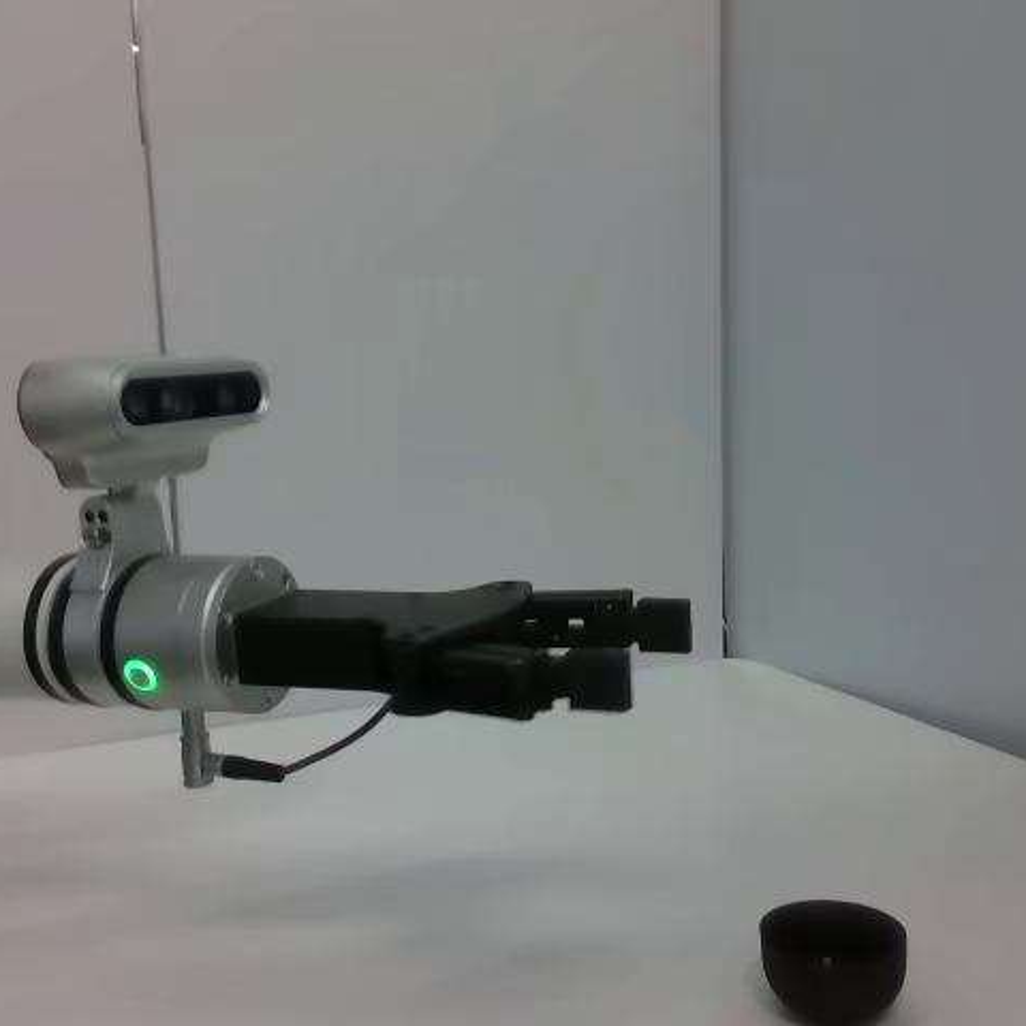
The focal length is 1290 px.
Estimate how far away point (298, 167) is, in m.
0.814
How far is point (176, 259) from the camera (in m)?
0.793
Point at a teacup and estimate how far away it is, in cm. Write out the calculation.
Location: (834, 954)
Edge pixels: (764, 962), (905, 962)
Apparent size = 905 − 764 = 141 px
Real size ≈ 4.6 cm
Distance from the camera = focal length × real size ÷ apparent size = 1290 × 4.6 ÷ 141 = 42.1 cm
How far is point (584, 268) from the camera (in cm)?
90.5
